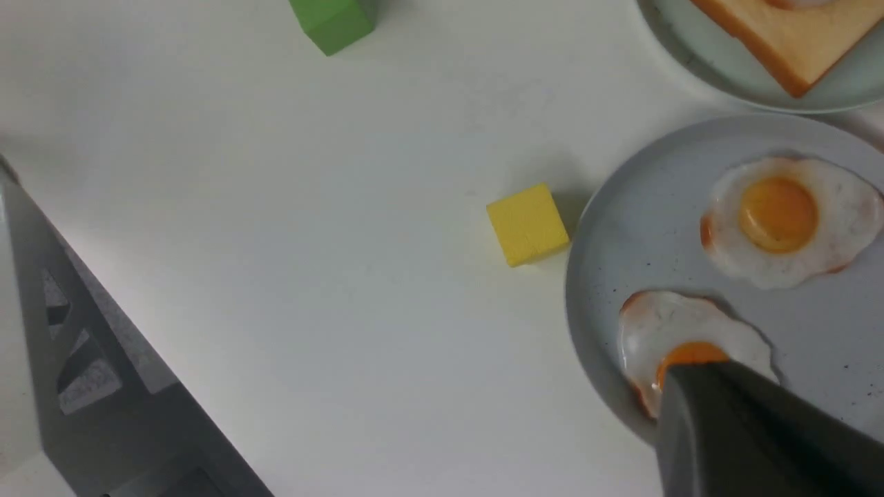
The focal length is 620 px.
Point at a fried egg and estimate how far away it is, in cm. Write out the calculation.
Position in the image: (793, 218)
Edge pixels: (792, 159), (792, 286)
Size in pixels = 286 - 159 = 127 px
Real size ≈ 6.9 cm
Depth = focal length × real size / size in pixels = 620 × 6.9 / 127 = 33.7 cm
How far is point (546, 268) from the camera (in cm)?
36.6
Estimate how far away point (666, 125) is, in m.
0.362
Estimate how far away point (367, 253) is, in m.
0.388
